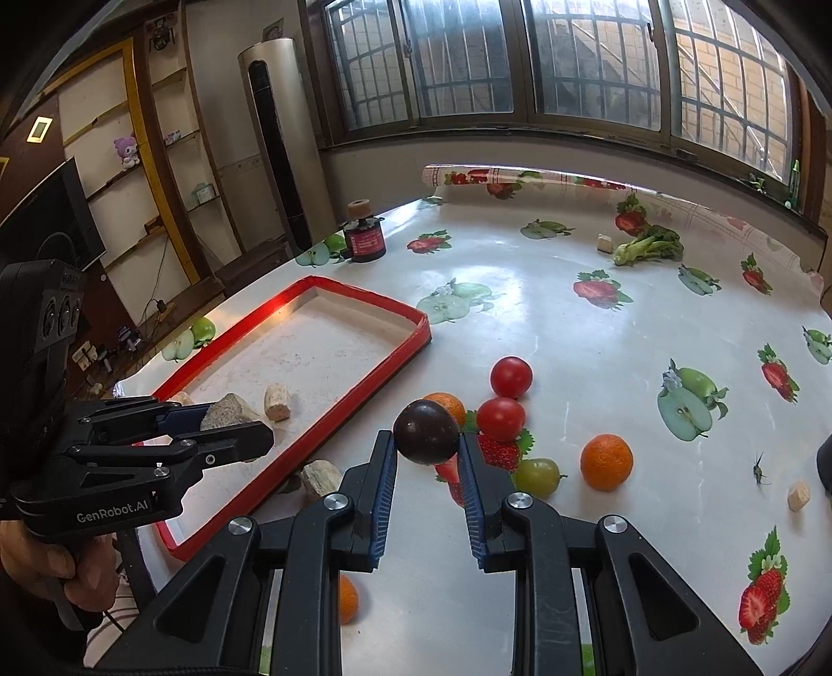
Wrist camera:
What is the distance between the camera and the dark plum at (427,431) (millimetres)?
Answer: The camera is 112 millimetres from the dark plum at (427,431).
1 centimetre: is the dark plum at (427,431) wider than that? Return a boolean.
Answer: True
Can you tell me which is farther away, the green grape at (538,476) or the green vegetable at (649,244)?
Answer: The green vegetable is deeper.
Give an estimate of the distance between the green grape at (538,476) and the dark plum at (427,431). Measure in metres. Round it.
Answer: 0.10 metres or so.
